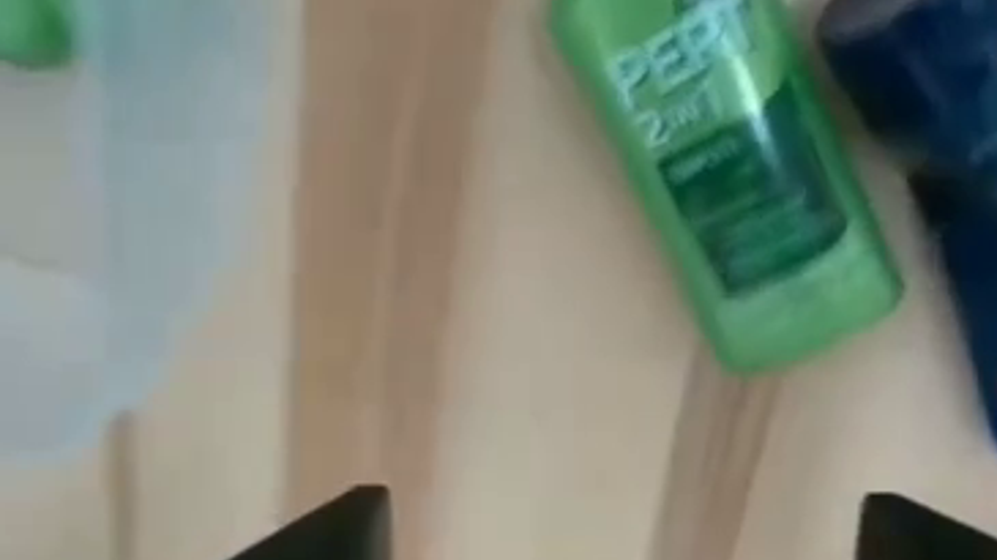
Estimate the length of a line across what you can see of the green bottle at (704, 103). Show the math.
Physical size: about 3.3 cm
Edge pixels: (614, 142), (803, 62)
Size in the image = sqrt((803 - 614)^2 + (142 - 62)^2) = 205 px
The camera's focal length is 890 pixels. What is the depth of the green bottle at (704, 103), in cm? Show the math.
Depth = focal length * physical size / size in the image = 890 * 3.3 / 205 = 14.3 cm
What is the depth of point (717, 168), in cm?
14.7
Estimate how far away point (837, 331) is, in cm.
15.8
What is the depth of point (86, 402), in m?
0.215
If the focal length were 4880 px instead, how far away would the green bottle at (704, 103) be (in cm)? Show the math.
Depth = focal length * physical size / size in the image = 4880 * 3.3 / 205 = 78.6 cm
